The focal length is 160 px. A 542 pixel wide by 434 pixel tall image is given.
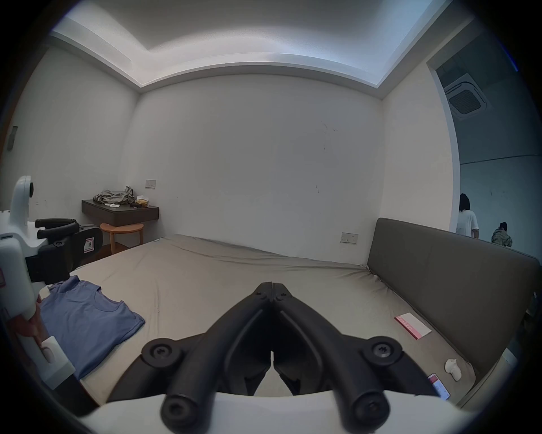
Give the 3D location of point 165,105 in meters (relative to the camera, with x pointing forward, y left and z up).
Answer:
(1.394, 1.302, 1.393)

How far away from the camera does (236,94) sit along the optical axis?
1339 millimetres

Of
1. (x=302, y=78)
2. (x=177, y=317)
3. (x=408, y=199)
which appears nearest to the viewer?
(x=177, y=317)

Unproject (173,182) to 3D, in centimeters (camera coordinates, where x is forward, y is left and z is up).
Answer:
(148.2, 103.0, 37.5)

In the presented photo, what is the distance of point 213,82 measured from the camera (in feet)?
4.373

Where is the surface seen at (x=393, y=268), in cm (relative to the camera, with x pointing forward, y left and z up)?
(95.7, -93.6, -38.7)

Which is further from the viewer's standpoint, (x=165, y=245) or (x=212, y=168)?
(x=212, y=168)

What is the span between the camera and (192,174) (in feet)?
4.784

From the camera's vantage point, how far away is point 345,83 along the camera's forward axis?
46.95 inches

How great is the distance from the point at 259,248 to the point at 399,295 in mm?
1241

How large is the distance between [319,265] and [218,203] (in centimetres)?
107.4

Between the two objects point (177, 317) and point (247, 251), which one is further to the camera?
point (247, 251)

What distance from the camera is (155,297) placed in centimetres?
54.5

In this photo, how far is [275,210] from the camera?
1.436m

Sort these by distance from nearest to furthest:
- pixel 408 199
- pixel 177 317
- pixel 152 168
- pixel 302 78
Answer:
pixel 177 317 → pixel 408 199 → pixel 302 78 → pixel 152 168

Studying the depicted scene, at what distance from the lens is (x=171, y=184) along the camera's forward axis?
58.52 inches

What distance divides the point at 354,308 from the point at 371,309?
4.24 inches

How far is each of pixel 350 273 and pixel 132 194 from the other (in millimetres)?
2413

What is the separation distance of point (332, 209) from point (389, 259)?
2.214 feet

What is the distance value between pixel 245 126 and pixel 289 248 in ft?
4.023

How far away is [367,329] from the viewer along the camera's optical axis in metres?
0.534

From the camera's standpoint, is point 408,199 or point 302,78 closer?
point 408,199

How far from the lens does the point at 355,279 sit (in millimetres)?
1080
